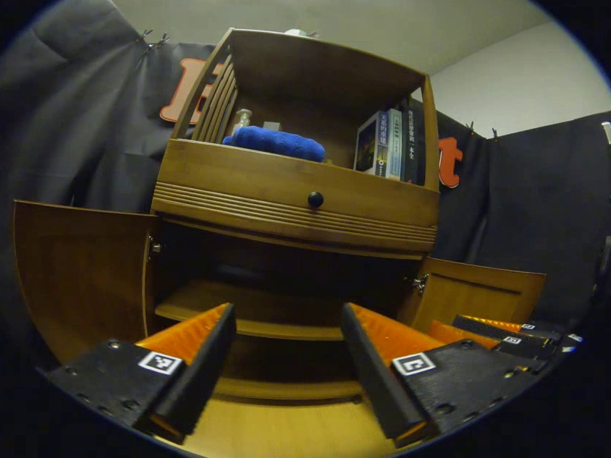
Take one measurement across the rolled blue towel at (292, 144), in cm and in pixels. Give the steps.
True size ≈ 17.1 cm
Endpoints: (232, 134), (325, 151)
Size in the image = sqrt((325 - 232)^2 + (151 - 134)^2) = 95 px
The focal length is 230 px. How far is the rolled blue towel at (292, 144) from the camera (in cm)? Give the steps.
Distance = focal length * true size / size in the image = 230 * 17.1 / 95 = 41.4 cm
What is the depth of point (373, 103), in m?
0.682
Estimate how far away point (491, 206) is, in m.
0.823
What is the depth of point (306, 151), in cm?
39.8
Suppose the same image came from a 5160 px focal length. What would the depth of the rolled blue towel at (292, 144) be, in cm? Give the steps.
Distance = focal length * true size / size in the image = 5160 * 17.1 / 95 = 928.8 cm
